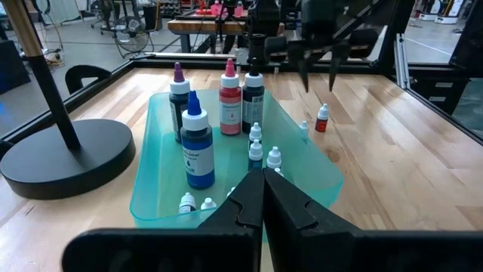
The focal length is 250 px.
Does the blue-filled bottle @ (198, 143) or the red-filled bottle @ (230, 103) sit farther from the camera? The red-filled bottle
Determine the physical width of the blue-filled bottle @ (198, 143). 3.3cm
